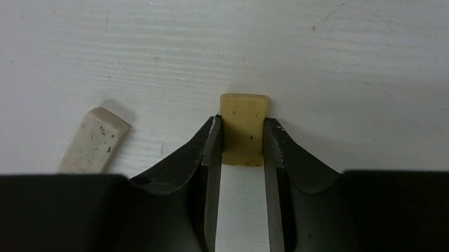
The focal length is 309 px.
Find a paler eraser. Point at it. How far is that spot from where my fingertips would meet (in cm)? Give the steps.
Where the fingertips would meet: pixel (242, 124), depth: about 14.9 cm
Paler eraser: pixel (94, 140), depth: about 15.1 cm
Forward = object depth - fingertip depth = 15.1 - 14.9 = 0.2 cm
Right of the fingertips: about -7.4 cm
Down from the fingertips: about 0.8 cm
Straight-line distance = sqrt(forward^2 + right^2 + down^2) = sqrt(0.2^2 + (-7.4)^2 + 0.8^2) = 7.4 cm
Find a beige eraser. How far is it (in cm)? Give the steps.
Location: (245, 110)
Edge pixels: (245, 94), (245, 165)
Span in the image = 165 - 94 = 71 px
Actual span: about 3.4 cm
Distance from the camera = focal length * actual span / span in the image = 309 * 3.4 / 71 = 14.8 cm
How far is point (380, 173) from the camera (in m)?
0.034
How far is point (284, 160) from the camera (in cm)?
8.9
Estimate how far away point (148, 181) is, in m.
0.072
